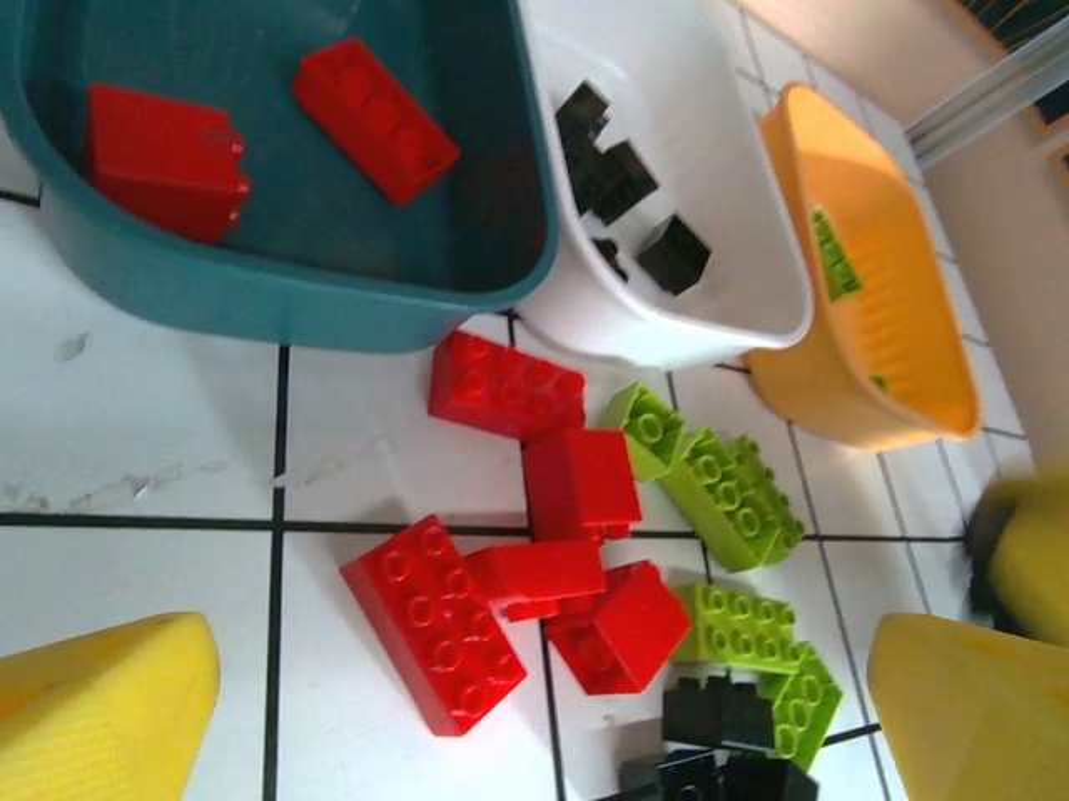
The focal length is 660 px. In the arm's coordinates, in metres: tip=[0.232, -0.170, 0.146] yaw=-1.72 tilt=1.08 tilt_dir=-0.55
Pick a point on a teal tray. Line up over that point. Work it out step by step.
Teal tray: at (388, 299)
Going straight down, the gripper lands at: (266, 696)
Gap right in the picture: about -0.003 m
Gap up in the picture: about 0.101 m
Picture right, in the arm's axes = (cos(yaw), sin(yaw)) = (cos(-1.72), sin(-1.72)) = (-0.149, -0.989)
Picture up, in the arm's axes = (-sin(yaw), cos(yaw)) = (0.989, -0.149)
Move = gap right * picture right + gap up * picture up = -0.003 * (-0.149, -0.989) + 0.101 * (0.989, -0.149) = (0.100, -0.012) m
Target = tip + move = (0.232, -0.170) + (0.100, -0.012) = (0.332, -0.182) m
Distance to move = sqrt(0.100^2 + (-0.012)^2) = 0.101 m
Lined up already (within 0.02 m)? 0.101 >= 0.02, so no
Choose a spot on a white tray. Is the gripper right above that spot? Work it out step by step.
White tray: at (652, 54)
Going straight down, the gripper lands at: (266, 696)
Gap right in the picture: about 0.156 m
Gap up in the picture: about 0.372 m
Picture right, in the arm's axes = (cos(yaw), sin(yaw)) = (cos(-1.72), sin(-1.72)) = (-0.149, -0.989)
Picture up, in the arm's axes = (-sin(yaw), cos(yaw)) = (0.989, -0.149)
Move = gap right * picture right + gap up * picture up = 0.156 * (-0.149, -0.989) + 0.372 * (0.989, -0.149) = (0.345, -0.210) m
Target = tip + move = (0.232, -0.170) + (0.345, -0.210) = (0.577, -0.380) m
Distance to move = sqrt(0.345^2 + (-0.210)^2) = 0.404 m
Lined up (within 0.02 m)? 0.404 >= 0.02, so no
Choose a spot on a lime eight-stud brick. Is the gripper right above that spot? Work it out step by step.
Lime eight-stud brick: at (740, 629)
Going straight down, the gripper lands at: (266, 696)
Gap right in the picture: about 0.189 m
Gap up in the picture: about 0.032 m
Picture right, in the arm's axes = (cos(yaw), sin(yaw)) = (cos(-1.72), sin(-1.72)) = (-0.149, -0.989)
Picture up, in the arm's axes = (-sin(yaw), cos(yaw)) = (0.989, -0.149)
Move = gap right * picture right + gap up * picture up = 0.189 * (-0.149, -0.989) + 0.032 * (0.989, -0.149) = (0.003, -0.192) m
Target = tip + move = (0.232, -0.170) + (0.003, -0.192) = (0.235, -0.362) m
Distance to move = sqrt(0.003^2 + (-0.192)^2) = 0.192 m
Lined up (within 0.02 m)? 0.192 >= 0.02, so no
